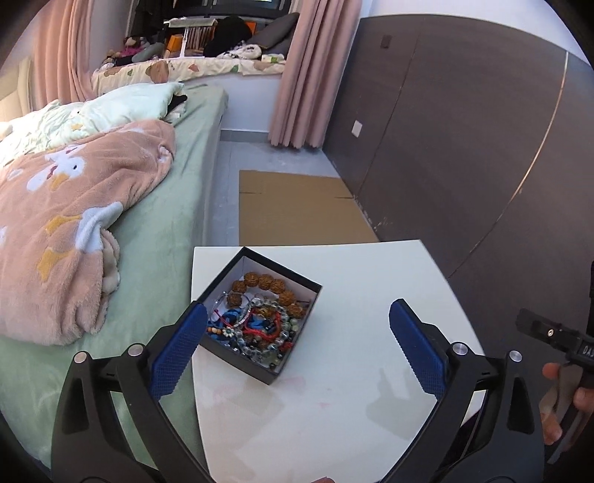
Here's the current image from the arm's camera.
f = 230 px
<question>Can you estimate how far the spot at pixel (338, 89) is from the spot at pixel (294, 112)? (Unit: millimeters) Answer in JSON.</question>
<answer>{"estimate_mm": 389}</answer>
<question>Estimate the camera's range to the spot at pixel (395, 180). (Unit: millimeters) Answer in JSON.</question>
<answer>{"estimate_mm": 1009}</answer>
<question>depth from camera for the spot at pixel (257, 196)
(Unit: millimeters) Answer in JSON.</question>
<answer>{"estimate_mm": 1193}</answer>
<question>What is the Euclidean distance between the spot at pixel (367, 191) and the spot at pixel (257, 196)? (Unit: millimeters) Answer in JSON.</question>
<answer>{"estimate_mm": 612}</answer>
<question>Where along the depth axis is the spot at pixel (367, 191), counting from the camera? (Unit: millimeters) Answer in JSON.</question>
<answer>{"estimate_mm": 1240}</answer>
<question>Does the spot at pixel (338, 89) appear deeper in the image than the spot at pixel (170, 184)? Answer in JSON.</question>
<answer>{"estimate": true}</answer>
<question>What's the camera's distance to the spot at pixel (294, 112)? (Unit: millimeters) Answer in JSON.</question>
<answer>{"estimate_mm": 1417}</answer>
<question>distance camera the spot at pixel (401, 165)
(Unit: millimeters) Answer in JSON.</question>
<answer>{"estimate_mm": 959}</answer>
